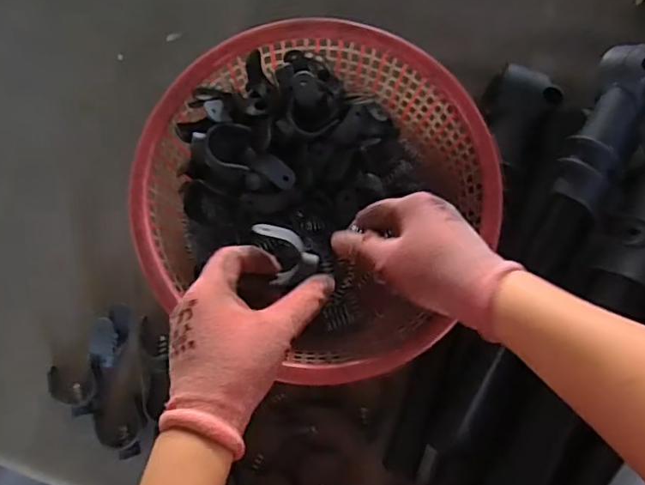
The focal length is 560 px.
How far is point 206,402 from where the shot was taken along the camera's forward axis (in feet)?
1.100

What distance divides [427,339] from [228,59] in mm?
292

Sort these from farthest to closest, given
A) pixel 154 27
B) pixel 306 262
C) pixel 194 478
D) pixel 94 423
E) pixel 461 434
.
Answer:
pixel 154 27
pixel 94 423
pixel 461 434
pixel 306 262
pixel 194 478

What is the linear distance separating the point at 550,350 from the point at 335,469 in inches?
9.85

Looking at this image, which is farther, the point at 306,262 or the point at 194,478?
the point at 306,262

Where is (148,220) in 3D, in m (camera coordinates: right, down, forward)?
(-0.141, -0.018, 0.455)

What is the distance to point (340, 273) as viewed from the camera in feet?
1.738

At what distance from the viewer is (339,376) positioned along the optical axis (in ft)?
1.391

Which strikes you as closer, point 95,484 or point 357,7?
point 95,484

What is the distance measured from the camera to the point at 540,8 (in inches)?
23.95

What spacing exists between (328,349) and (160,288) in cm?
14.7

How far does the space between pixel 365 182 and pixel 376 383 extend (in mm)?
183

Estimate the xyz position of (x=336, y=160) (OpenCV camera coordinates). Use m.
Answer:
(0.013, -0.075, 0.506)

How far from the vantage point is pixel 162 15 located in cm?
59.6

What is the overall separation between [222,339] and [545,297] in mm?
195

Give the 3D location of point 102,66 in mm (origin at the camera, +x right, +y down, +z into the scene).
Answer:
(-231, -185, 579)

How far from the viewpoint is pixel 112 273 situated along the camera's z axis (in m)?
0.535

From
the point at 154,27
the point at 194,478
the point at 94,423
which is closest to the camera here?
the point at 194,478

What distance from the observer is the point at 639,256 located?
0.439 m

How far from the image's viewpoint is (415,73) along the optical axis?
495 millimetres

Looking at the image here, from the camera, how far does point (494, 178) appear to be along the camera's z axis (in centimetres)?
46.7

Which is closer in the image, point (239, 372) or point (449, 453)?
point (239, 372)

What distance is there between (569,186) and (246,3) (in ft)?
1.277
